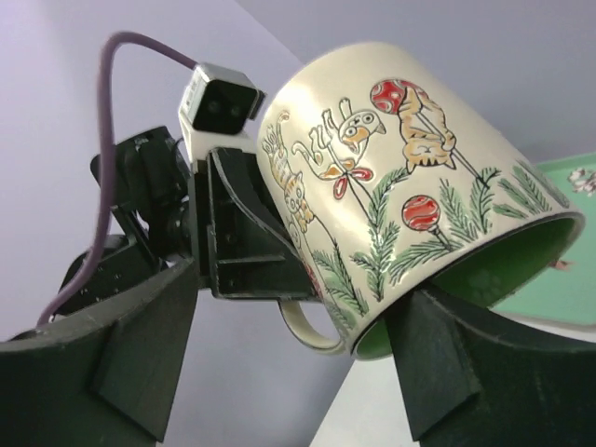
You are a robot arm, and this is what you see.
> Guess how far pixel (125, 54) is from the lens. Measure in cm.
About 67.3 cm.
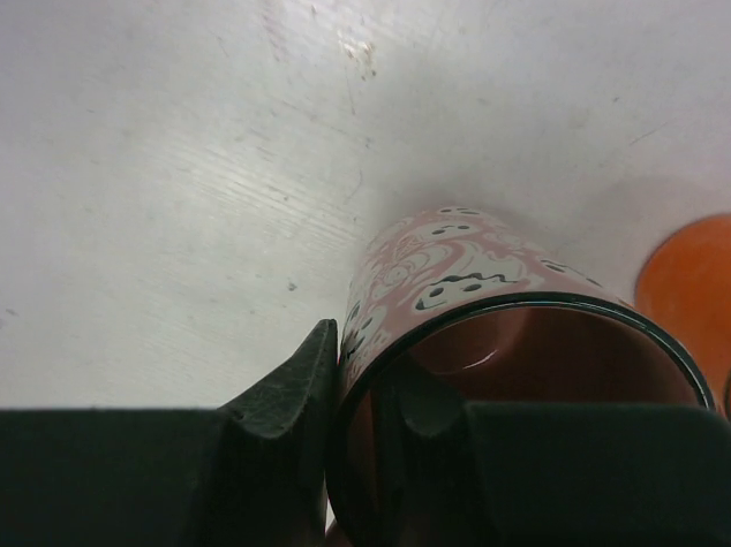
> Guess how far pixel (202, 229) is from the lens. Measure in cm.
About 25.5 cm.
